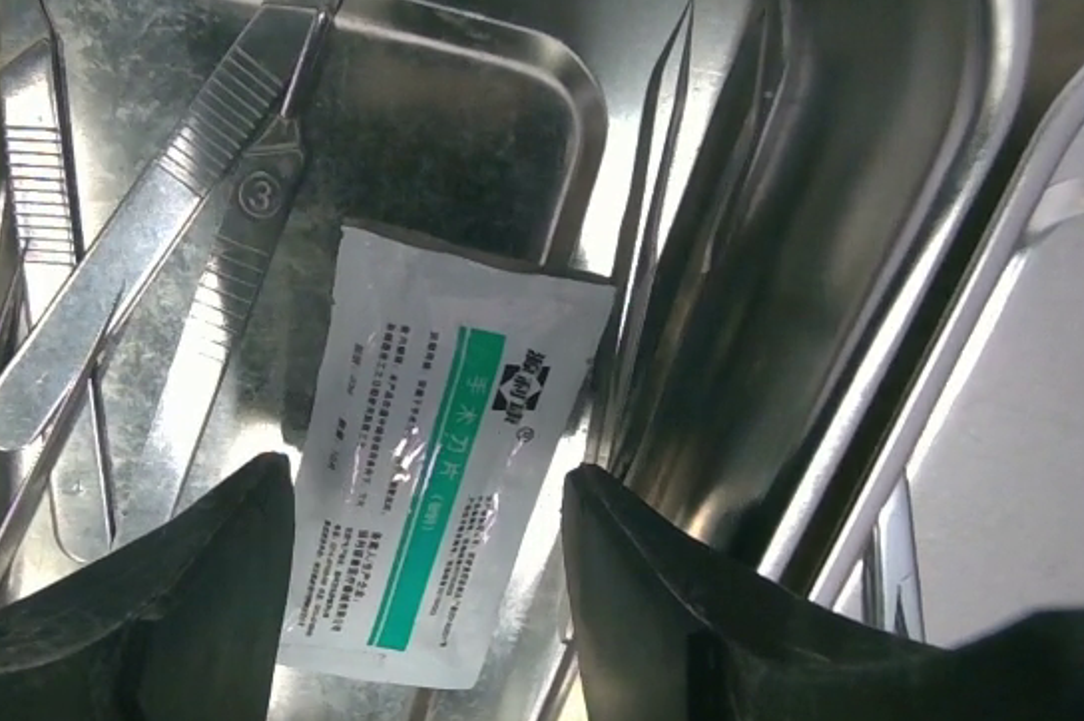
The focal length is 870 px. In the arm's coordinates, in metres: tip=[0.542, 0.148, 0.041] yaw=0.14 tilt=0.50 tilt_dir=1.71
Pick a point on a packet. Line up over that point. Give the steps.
Packet: pixel (457, 427)
Where the gripper would land: (425, 447)
Offset right in the picture ≈ 0.007 m
Offset up in the picture ≈ 0.004 m
Picture right, in the arm's axes = (cos(yaw), sin(yaw)) = (cos(0.14), sin(0.14)) = (0.990, 0.140)
Picture up, in the arm's axes = (-sin(yaw), cos(yaw)) = (-0.140, 0.990)
Move = offset right * picture right + offset up * picture up = 0.007 * (0.990, 0.140) + 0.004 * (-0.140, 0.990) = (0.006, 0.005) m
New position = tip + move = (0.542, 0.148) + (0.006, 0.005) = (0.548, 0.153) m
Length of the move = sqrt(0.006^2 + 0.005^2) = 0.008 m
Lined up before moving (within 0.02 m)? 0.008 < 0.02, so yes
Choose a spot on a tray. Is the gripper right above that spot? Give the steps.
Tray: pixel (915, 108)
Where the gripper would land: (425, 447)
Offset right in the picture ≈ 0.061 m
Offset up in the picture ≈ 0.064 m
Picture right, in the arm's axes = (cos(yaw), sin(yaw)) = (cos(0.14), sin(0.14)) = (0.990, 0.140)
Picture up, in the arm's axes = (-sin(yaw), cos(yaw)) = (-0.140, 0.990)
Move = offset right * picture right + offset up * picture up = 0.061 * (0.990, 0.140) + 0.064 * (-0.140, 0.990) = (0.051, 0.072) m
New position = tip + move = (0.542, 0.148) + (0.051, 0.072) = (0.593, 0.220) m
Length of the move = sqrt(0.051^2 + 0.072^2) = 0.088 m
Lined up (within 0.02 m)? 0.088 >= 0.02, so no
